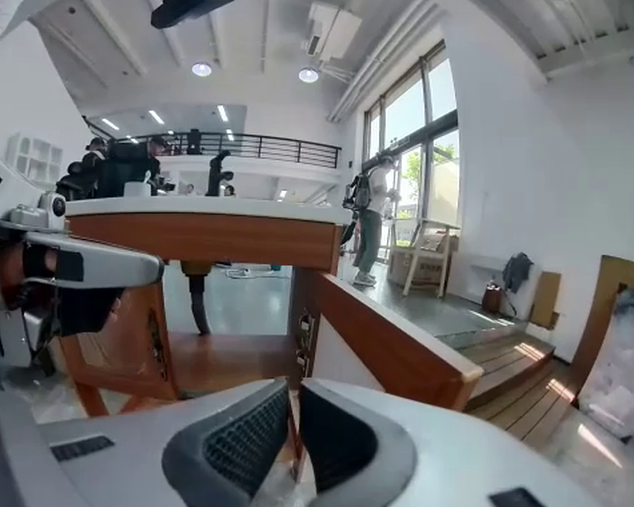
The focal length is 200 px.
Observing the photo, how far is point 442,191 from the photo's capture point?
10.836 ft

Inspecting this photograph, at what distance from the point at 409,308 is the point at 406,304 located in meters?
0.110

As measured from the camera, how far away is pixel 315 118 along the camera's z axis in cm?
671.6

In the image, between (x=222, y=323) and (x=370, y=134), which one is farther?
(x=370, y=134)

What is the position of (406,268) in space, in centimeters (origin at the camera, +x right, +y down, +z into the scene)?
(114.0, 17.8, 246.9)

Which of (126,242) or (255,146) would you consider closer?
(126,242)

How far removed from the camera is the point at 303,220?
329mm

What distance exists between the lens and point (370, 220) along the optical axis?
7.548ft

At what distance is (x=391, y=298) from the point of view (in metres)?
1.866

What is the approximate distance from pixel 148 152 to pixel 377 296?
2.417 meters

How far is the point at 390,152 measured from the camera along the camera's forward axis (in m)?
4.702

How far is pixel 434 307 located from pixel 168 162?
7986 millimetres

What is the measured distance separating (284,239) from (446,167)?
403.4cm

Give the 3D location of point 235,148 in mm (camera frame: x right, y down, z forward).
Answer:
(-2725, -3714, 6291)

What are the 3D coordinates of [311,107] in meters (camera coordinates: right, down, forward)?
(-0.082, -5.342, 6.592)

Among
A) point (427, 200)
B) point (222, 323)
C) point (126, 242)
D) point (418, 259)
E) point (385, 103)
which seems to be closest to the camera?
point (126, 242)

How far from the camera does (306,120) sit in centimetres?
666.5

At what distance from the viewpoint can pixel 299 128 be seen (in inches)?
262.23

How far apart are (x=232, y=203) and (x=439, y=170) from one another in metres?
4.173

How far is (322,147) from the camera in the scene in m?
6.962

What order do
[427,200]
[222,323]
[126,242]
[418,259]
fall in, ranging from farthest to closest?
[427,200]
[418,259]
[222,323]
[126,242]

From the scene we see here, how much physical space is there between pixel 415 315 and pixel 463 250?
160.0cm

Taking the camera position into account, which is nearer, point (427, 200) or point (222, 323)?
point (222, 323)
